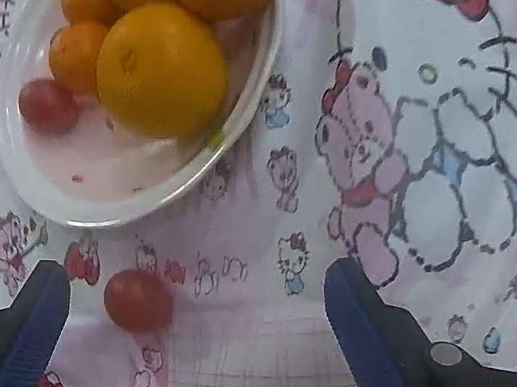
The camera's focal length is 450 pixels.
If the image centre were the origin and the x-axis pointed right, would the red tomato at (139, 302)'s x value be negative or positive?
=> negative
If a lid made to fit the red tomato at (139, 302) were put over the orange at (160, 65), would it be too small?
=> yes
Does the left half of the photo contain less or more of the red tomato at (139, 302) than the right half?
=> more
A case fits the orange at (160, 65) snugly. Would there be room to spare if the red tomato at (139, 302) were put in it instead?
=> yes
